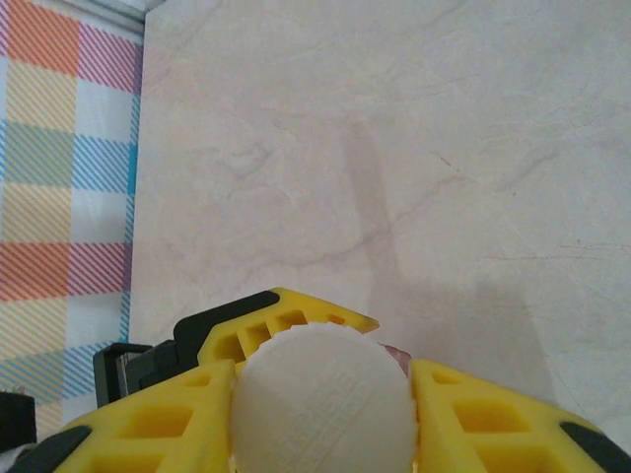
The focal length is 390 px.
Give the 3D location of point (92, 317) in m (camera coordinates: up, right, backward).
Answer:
(-0.136, -0.371, -0.652)

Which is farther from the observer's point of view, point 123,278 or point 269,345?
point 123,278

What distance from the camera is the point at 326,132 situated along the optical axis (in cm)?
35.7

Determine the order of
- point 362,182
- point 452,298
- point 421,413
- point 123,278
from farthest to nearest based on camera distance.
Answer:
point 123,278
point 362,182
point 452,298
point 421,413

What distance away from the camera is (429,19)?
290mm

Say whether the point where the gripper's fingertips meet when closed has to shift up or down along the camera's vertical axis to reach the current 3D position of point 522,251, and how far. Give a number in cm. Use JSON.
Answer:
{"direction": "up", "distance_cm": 2.6}

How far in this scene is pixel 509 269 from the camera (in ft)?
0.82

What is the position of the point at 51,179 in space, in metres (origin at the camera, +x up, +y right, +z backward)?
(0.090, -0.400, -0.593)

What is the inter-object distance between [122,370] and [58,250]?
57.0 cm

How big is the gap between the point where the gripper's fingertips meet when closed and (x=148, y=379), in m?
0.07

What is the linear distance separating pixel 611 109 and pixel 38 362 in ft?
2.48

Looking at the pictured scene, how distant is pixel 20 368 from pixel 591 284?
2.374 ft

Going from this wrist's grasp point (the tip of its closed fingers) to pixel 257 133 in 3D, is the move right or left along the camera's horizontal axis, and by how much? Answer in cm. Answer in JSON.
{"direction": "left", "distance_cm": 5.9}

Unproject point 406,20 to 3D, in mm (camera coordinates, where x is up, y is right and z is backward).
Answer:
(172, 76, -303)

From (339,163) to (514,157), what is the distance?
5.67 inches

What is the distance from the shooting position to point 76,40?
0.60m

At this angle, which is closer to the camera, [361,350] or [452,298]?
[361,350]

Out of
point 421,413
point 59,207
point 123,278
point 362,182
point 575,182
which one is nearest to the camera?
point 421,413

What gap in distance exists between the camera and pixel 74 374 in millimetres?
639

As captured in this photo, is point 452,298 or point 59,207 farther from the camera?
point 59,207

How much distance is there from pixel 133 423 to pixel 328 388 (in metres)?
0.04

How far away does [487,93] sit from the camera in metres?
0.26

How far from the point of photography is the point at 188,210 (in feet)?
1.68

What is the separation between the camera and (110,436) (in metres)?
0.06

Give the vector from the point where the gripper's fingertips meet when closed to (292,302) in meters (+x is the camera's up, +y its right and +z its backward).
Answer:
(0.012, -0.008, -0.046)

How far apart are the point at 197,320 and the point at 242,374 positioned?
0.06 m

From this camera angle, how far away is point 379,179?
12.51 inches
